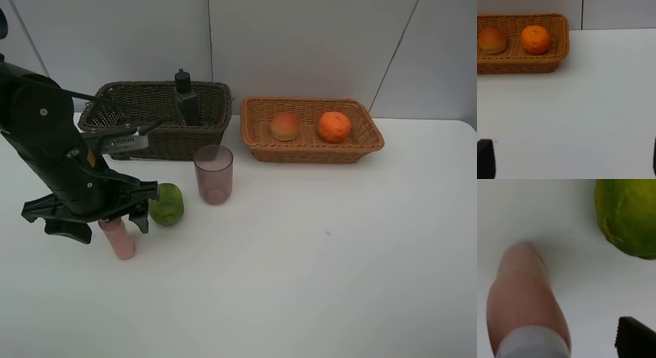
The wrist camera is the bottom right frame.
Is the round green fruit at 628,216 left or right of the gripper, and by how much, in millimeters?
right: 43 millimeters

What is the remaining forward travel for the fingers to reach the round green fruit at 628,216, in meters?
0.018 meters

